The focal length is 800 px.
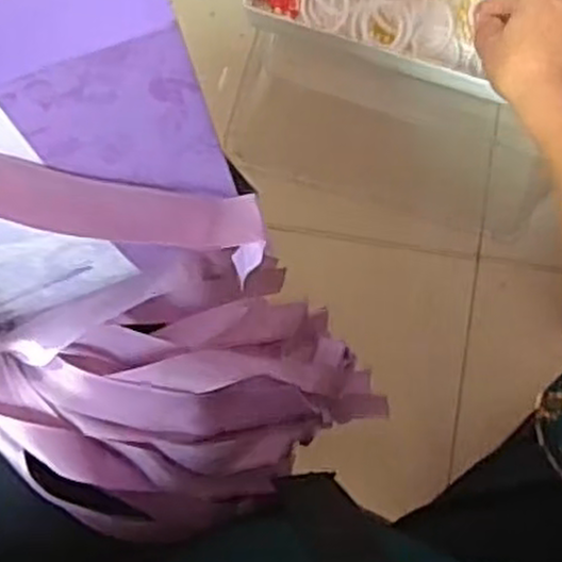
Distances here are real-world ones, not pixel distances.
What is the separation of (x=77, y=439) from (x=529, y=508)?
0.201 meters

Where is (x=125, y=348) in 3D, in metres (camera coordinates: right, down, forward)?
(-0.061, 0.027, 0.320)

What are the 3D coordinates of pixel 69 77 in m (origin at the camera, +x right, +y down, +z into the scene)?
(-0.047, -0.046, 0.180)

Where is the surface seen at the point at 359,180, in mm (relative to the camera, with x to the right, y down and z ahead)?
(70, -91, 715)

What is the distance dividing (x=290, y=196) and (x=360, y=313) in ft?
0.400

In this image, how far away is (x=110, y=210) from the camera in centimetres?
22.7

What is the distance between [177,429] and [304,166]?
42.0 centimetres

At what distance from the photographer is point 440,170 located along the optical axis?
27.87 inches

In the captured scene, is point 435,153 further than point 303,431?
Yes

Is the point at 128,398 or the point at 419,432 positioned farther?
the point at 419,432

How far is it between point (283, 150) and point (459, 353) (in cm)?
23.8

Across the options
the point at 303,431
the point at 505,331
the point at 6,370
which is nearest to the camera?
the point at 6,370

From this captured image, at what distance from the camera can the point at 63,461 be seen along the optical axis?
31.3 cm

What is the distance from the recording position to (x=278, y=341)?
40.4 cm

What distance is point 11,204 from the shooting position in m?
0.201

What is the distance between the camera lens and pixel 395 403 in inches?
27.50

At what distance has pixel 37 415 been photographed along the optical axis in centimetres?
30.8

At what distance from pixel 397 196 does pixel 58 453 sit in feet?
1.530

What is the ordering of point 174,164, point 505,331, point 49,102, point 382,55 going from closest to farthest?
point 49,102
point 174,164
point 382,55
point 505,331

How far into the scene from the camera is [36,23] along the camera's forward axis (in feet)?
0.521

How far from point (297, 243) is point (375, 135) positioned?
0.119 metres

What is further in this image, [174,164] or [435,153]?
[435,153]

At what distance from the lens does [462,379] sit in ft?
2.273
